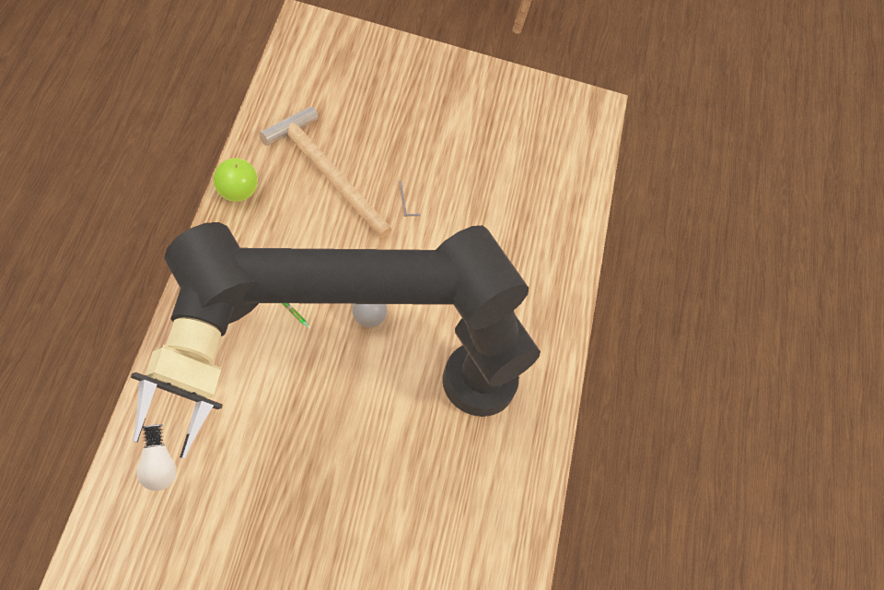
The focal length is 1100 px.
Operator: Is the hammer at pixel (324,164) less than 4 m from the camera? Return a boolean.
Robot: true
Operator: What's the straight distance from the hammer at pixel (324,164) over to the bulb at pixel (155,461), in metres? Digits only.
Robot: 0.77
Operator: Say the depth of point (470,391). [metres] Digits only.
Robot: 1.73
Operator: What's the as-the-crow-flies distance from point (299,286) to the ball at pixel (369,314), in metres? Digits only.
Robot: 0.39
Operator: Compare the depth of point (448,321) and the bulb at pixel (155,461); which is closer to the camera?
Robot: bulb at pixel (155,461)
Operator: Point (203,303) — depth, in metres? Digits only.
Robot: 1.34
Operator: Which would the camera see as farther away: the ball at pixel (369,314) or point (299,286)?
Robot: ball at pixel (369,314)
